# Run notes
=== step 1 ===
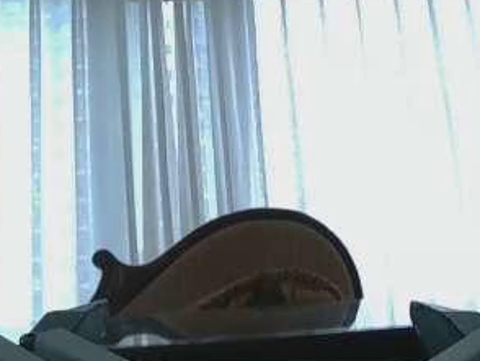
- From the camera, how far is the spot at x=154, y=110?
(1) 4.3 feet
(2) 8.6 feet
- 2
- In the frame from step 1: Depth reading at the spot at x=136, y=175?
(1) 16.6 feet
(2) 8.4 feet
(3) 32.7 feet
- 2
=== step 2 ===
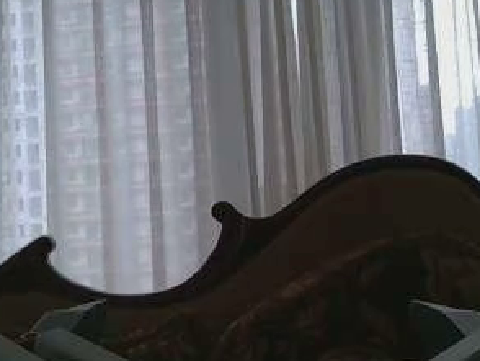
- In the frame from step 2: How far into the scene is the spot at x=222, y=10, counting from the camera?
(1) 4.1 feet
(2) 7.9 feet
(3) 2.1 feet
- 2
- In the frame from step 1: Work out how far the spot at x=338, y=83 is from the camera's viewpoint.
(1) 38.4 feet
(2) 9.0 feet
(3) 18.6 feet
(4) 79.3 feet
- 2
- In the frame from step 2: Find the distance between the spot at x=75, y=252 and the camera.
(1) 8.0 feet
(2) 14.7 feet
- 1
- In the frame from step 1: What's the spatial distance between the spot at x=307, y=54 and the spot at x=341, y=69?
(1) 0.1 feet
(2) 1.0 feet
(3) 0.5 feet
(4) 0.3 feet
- 3
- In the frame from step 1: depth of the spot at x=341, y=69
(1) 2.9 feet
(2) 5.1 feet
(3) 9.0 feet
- 3
